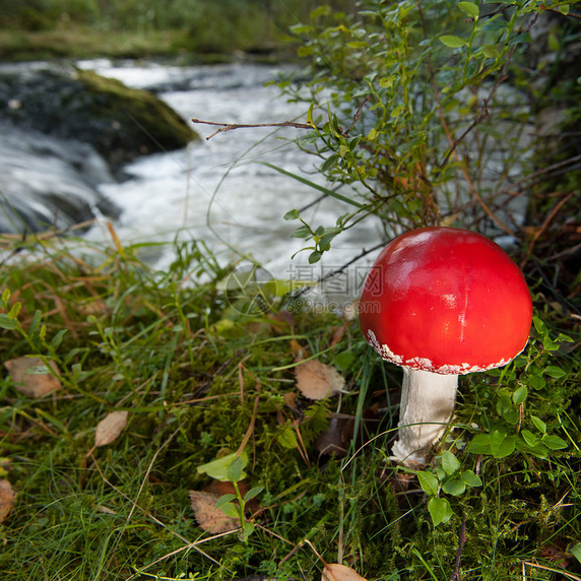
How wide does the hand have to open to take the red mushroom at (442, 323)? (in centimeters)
8.6
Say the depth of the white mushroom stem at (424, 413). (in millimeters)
317
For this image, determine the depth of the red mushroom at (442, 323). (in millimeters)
277
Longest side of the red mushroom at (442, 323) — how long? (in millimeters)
121
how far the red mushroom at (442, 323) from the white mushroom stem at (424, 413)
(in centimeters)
6.7
